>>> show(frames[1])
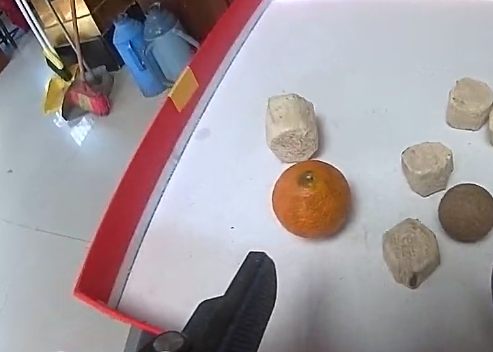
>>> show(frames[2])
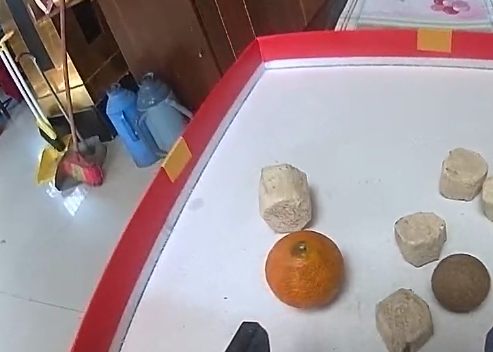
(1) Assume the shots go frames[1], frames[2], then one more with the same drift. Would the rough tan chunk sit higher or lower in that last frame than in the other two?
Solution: lower
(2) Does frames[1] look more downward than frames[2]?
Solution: yes
